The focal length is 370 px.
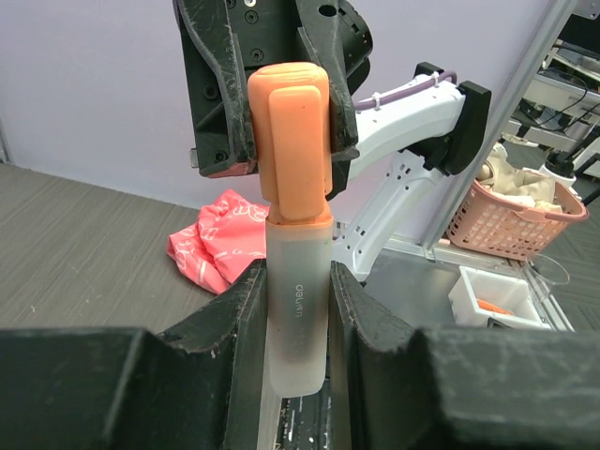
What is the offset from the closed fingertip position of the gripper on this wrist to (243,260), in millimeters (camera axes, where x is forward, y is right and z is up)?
(489, -96, -41)

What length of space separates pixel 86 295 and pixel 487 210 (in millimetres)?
819

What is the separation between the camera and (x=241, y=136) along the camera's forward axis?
10.6cm

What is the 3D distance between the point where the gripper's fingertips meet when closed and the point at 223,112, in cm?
7.8

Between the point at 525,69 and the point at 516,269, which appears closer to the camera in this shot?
the point at 525,69

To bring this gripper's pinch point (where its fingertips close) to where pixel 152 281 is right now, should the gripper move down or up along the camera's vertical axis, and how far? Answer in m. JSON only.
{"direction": "down", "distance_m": 0.079}

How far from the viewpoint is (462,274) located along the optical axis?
0.72m

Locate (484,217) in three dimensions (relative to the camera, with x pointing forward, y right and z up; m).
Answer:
(0.840, 0.423, 0.022)

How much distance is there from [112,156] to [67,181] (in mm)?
111

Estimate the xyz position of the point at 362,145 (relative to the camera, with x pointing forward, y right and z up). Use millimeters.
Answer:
(346, 58, 76)

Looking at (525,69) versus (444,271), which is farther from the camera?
(444,271)

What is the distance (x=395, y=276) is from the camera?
790 millimetres

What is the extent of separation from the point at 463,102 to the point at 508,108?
346 mm

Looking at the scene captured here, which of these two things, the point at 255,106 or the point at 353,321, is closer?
the point at 353,321

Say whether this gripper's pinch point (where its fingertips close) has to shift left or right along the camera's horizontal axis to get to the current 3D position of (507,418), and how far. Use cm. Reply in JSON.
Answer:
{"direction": "right", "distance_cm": 2.0}

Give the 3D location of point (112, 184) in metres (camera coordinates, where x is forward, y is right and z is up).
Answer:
(0.839, -0.430, 0.097)

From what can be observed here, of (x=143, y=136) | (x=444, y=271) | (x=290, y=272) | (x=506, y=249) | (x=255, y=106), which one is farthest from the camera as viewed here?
(x=506, y=249)

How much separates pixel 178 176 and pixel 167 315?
35.9cm

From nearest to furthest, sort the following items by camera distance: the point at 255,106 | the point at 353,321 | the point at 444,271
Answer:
the point at 353,321 < the point at 255,106 < the point at 444,271

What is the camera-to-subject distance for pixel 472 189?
2.737 feet

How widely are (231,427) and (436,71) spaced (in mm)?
452

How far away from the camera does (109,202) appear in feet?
2.56

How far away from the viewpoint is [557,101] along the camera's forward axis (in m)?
0.81

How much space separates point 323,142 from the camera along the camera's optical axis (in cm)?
11.1

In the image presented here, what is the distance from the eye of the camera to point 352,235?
1.730 feet

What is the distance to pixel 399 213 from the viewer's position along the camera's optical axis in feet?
1.65

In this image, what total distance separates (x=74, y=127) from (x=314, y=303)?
0.85m
